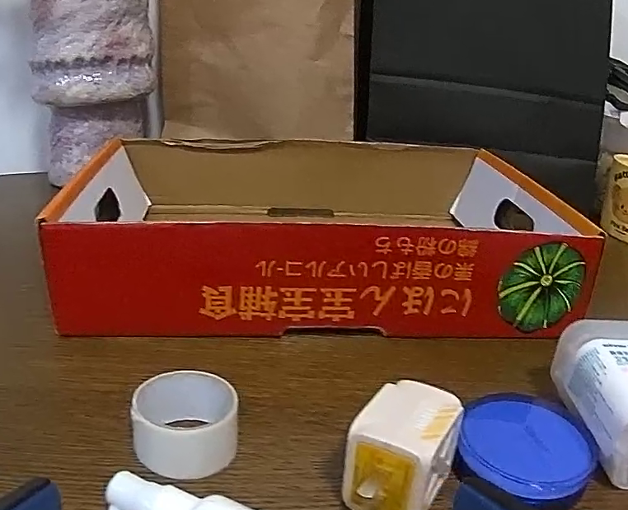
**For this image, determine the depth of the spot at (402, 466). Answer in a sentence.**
Along the camera's viewing axis, the spot at (402, 466) is 206 millimetres out.

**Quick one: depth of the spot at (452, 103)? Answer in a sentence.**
The depth of the spot at (452, 103) is 593 millimetres.

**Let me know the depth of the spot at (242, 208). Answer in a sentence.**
From the lens, the spot at (242, 208) is about 550 millimetres away.

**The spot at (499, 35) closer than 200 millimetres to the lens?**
no

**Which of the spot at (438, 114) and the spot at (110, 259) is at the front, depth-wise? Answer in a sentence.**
Comparing the spot at (438, 114) with the spot at (110, 259), the nearer to the camera is the spot at (110, 259).

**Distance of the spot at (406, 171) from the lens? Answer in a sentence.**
The spot at (406, 171) has a depth from the camera of 551 millimetres.

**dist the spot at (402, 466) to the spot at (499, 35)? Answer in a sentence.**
The spot at (499, 35) lies at a distance from the spot at (402, 466) of about 494 millimetres.

